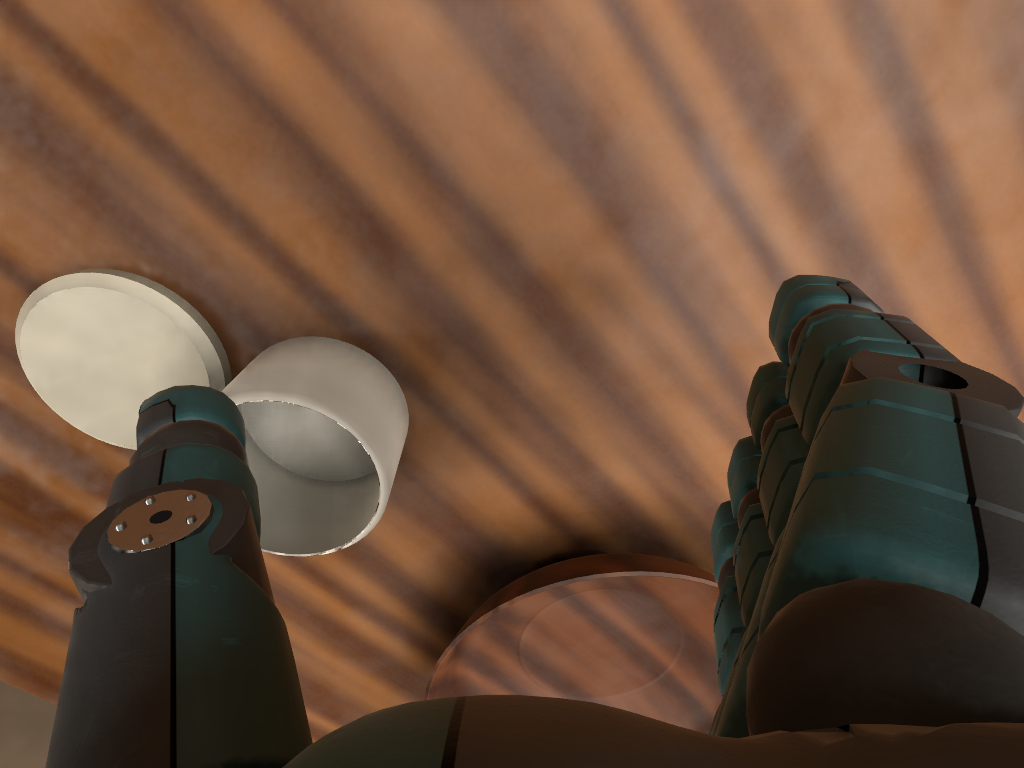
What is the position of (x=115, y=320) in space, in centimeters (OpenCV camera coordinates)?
(-20.6, -3.3, 27.1)

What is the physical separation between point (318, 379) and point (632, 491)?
21.1 cm

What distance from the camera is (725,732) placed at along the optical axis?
73mm

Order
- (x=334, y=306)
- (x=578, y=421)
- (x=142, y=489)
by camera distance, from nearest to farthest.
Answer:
(x=142, y=489), (x=334, y=306), (x=578, y=421)

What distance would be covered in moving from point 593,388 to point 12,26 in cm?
31.9

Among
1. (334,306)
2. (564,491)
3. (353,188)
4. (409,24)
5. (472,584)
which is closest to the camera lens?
(409,24)

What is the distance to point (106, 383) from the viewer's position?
0.29 m

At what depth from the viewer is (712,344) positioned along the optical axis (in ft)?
0.99

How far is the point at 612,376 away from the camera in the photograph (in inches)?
12.12

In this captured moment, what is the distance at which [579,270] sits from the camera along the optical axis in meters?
0.28

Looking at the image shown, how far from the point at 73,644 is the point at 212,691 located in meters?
0.03

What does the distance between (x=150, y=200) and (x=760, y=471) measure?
0.967ft

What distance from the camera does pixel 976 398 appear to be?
0.08 metres

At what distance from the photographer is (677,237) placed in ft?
0.90

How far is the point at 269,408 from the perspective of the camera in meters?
0.31

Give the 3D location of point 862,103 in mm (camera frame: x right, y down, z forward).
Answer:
(166, -133, 247)

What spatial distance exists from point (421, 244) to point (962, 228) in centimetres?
28.5

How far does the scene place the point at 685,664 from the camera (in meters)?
0.41

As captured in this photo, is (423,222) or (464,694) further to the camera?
(464,694)

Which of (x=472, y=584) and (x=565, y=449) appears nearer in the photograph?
(x=565, y=449)

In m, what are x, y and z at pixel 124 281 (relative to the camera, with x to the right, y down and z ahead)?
(-0.197, -0.052, 0.266)

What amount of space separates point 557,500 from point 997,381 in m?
0.28

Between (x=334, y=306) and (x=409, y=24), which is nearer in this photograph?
(x=409, y=24)
